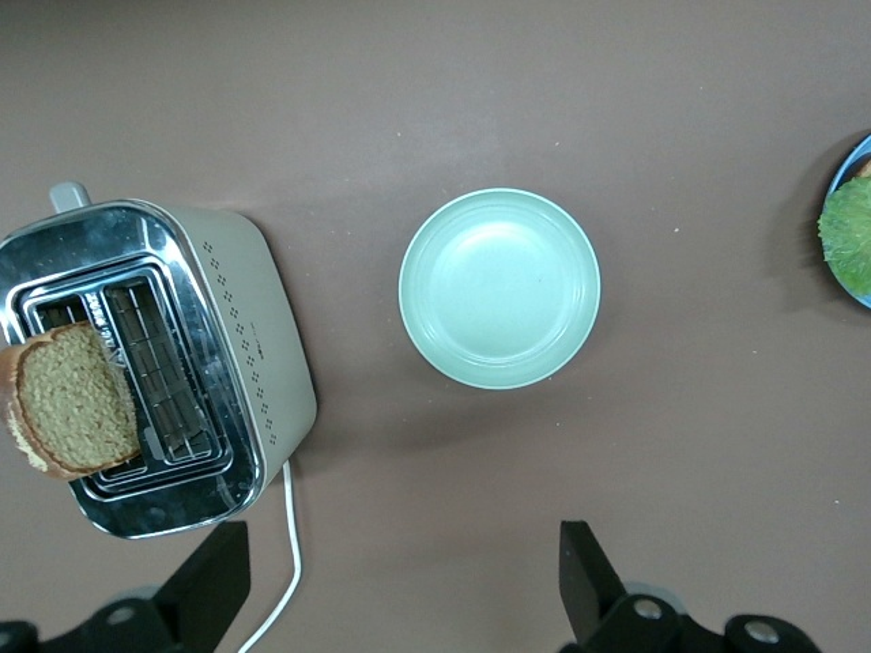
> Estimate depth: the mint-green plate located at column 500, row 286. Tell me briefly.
53.9 cm, roughly.
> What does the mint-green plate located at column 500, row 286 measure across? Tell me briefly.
It's about 19.7 cm across.
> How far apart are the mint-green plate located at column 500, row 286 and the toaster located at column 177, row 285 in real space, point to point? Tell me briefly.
That's roughly 29.9 cm.
